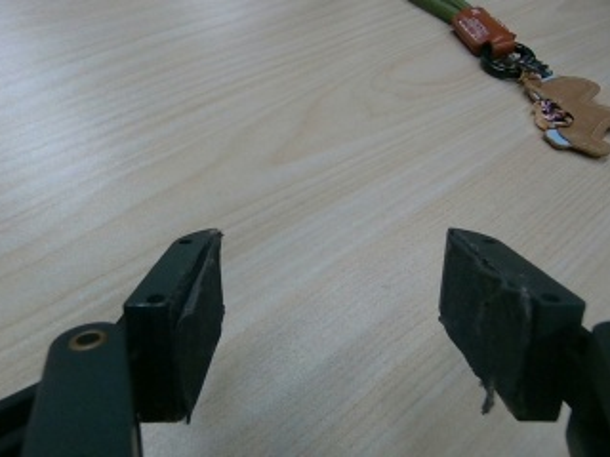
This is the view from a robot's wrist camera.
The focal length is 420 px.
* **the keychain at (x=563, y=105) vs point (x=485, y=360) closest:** point (x=485, y=360)
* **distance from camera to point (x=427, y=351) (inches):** 5
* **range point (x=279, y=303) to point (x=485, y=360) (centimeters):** 7
